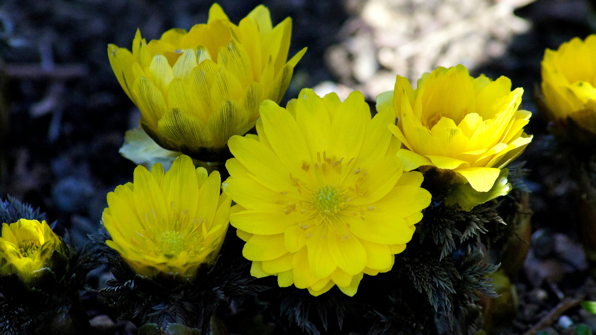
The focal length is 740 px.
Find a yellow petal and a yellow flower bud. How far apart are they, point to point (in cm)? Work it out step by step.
Yellow petal: pixel (285, 137), depth ≈ 15.3 cm
Yellow flower bud: pixel (206, 79), depth ≈ 15.1 cm
Gap across the image ≈ 2.0 cm
Depth gap = 15.3 - 15.1 = 0.2 cm
Total distance = sqrt(gap across the image^2 + depth gap^2) = sqrt(2.0^2 + 0.2^2) = 2.0 cm
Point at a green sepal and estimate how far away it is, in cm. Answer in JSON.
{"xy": [477, 197], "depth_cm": 14.7}
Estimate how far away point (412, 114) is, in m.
0.145
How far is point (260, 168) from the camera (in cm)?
15.2
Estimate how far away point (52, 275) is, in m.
0.146
